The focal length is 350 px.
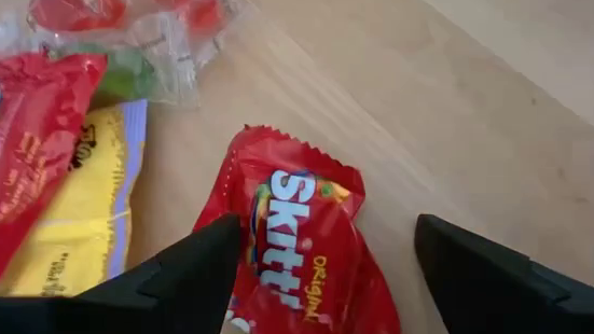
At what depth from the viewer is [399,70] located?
110 millimetres

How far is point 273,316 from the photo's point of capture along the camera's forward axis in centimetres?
9.2

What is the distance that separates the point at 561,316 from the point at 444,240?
0.03 meters

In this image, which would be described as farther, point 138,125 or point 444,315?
point 138,125

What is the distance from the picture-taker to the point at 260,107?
11.4cm

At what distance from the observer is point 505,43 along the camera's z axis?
4.23 inches

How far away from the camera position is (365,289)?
9.2 cm

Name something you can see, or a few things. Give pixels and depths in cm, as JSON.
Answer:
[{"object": "red packet", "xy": [302, 253], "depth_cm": 9.1}]

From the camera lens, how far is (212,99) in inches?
4.63

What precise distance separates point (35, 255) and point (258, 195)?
0.240ft

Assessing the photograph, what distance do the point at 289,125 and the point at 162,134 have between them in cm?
4.3

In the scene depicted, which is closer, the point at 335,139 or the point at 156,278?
the point at 156,278

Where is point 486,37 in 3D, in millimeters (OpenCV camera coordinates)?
(60, -41, 109)

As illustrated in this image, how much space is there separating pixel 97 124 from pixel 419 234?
109 mm

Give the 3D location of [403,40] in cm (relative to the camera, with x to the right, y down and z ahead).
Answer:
(3.5, -4.1, 11.3)

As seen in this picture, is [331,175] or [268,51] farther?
[268,51]

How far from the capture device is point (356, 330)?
90mm

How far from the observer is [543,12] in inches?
4.26
